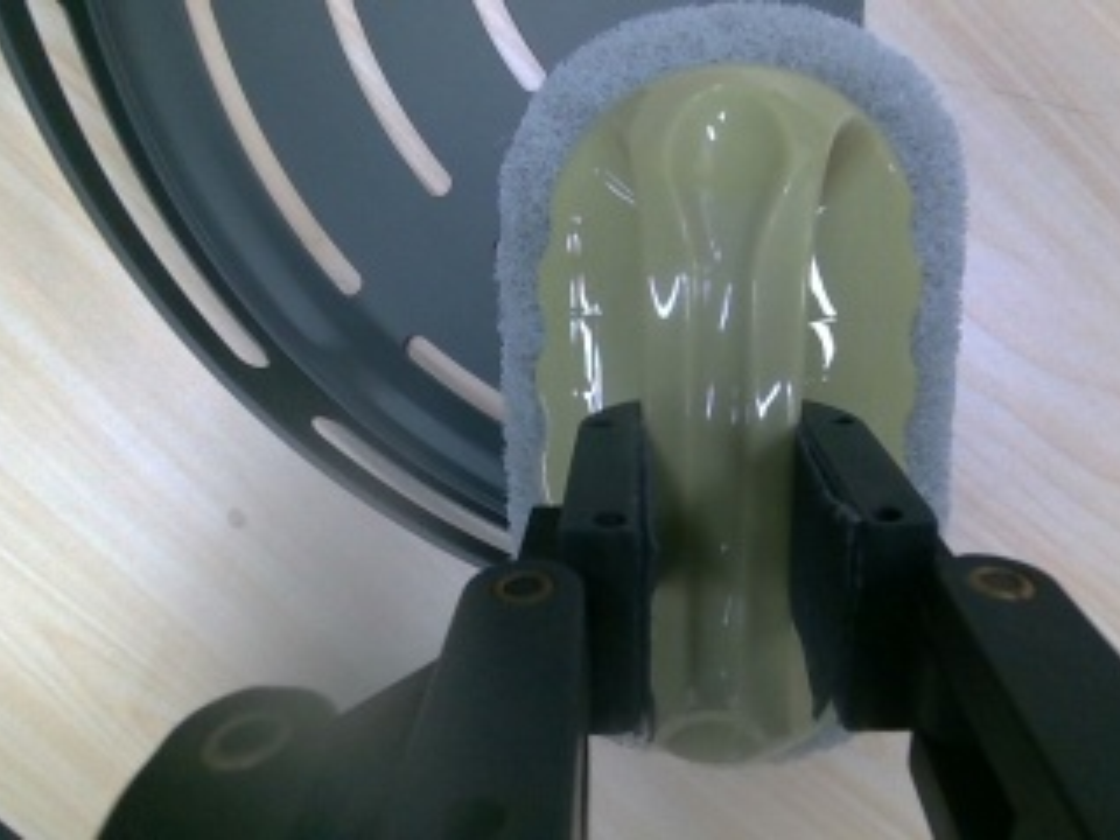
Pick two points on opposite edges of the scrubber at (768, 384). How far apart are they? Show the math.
Physical size ≈ 7.5 cm
Edge pixels: (506, 371), (950, 393)
Size in pixels = sqrt((950 - 506)^2 + (393 - 371)^2) = 445 px
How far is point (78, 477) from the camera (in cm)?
24.6
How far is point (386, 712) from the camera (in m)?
0.065
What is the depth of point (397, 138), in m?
0.221
